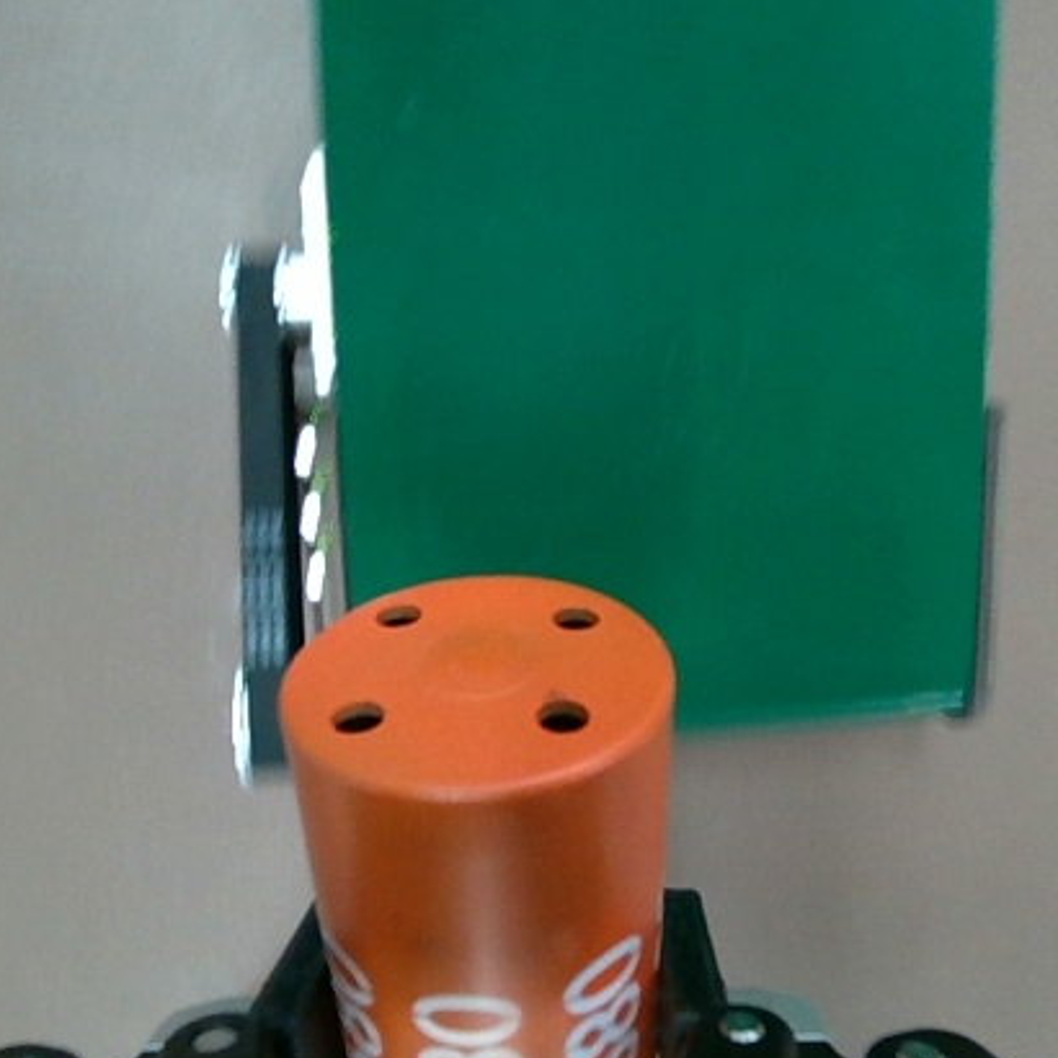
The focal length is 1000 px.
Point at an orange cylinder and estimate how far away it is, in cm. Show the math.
Location: (473, 723)
Endpoints: (313, 876), (661, 876)
Apparent span = 661 - 313 = 348 px
Physical span ≈ 4.1 cm
Distance = focal length * physical span / apparent span = 1000 * 4.1 / 348 = 11.8 cm
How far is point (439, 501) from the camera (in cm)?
22.3
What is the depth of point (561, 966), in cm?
11.2
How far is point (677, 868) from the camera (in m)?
0.319
